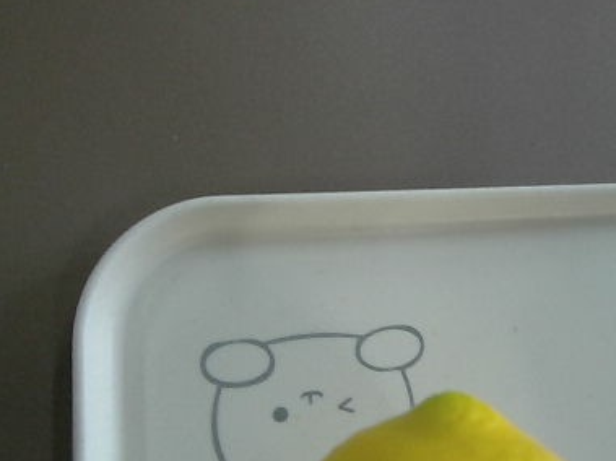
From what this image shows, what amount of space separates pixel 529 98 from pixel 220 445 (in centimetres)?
14.0

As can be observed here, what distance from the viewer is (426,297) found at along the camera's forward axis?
214mm

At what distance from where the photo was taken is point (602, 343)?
0.720 feet

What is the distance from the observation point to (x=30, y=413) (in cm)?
19.2

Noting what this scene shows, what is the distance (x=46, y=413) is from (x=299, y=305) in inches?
2.63

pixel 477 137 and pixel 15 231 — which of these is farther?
pixel 477 137

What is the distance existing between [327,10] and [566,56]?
0.081m

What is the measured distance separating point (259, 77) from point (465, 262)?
0.081 meters

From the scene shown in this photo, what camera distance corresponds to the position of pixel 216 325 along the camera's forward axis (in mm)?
202

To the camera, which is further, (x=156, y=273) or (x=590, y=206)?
(x=590, y=206)

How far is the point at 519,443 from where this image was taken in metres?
0.162

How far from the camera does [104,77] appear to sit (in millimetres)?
215

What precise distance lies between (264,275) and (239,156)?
0.114ft

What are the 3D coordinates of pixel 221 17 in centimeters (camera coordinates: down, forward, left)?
(-6.3, 22.5, 2.5)

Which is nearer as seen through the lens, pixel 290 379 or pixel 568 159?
pixel 290 379

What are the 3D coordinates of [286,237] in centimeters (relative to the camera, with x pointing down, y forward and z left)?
(0.2, 21.0, 0.6)

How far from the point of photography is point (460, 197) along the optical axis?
0.215m

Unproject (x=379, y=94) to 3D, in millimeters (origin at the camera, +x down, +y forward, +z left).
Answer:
(-41, 228, -22)

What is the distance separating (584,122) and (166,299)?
0.142 m

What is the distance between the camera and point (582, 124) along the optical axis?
23.8 centimetres

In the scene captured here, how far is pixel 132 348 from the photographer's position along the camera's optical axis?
19.7 centimetres
